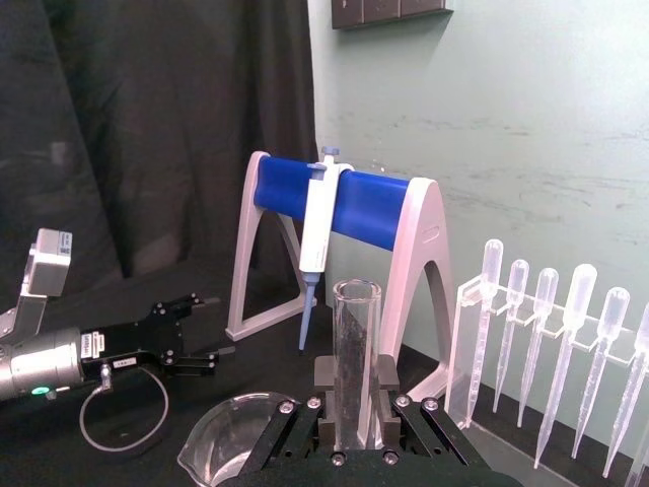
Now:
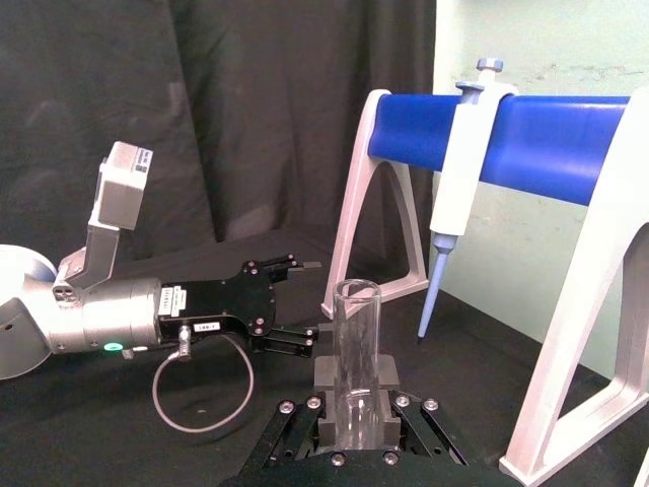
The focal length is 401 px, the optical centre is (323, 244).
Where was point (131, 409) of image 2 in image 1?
[55, 444]
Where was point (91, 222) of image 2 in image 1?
[22, 294]
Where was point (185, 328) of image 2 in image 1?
[105, 366]
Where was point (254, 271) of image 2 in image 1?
[162, 311]
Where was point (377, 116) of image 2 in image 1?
[259, 174]
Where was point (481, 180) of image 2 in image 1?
[332, 230]
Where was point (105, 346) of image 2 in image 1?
[33, 391]
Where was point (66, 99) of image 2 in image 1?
out of view
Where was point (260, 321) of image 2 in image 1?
[170, 352]
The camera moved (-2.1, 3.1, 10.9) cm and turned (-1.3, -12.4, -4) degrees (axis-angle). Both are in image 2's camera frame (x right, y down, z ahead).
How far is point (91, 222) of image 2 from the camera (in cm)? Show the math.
In image 1: (22, 294)
Lens distortion: small
Without the rotation = (22, 294) rotated by (1.3, 12.4, 4) degrees = (139, 264)
Shift in x = 139 - 91 = 48 px
Pixels from centre = 139 - 323 = -184 px
Depth = (focal length * move right - pixels from centre * move ahead) / shift = (401 * (-2.1) - (-184) * 10.9) / 48 = (-842.1 - (-2005.6)) / 48 = 1163.5 / 48 = 24.2 cm
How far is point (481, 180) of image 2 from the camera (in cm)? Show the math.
In image 1: (332, 230)
Lens distortion: small
Without the rotation = (332, 230) rotated by (1.3, 12.4, 4) degrees = (422, 224)
Shift in x = 422 - 481 = -59 px
Pixels from centre = 422 - 323 = 99 px
Depth = (focal length * move right - pixels from centre * move ahead) / shift = (401 * (-2.1) - 99 * 10.9) / (-59) = (-842.1 - 1079.1) / (-59) = -1921.2 / (-59) = 32.6 cm
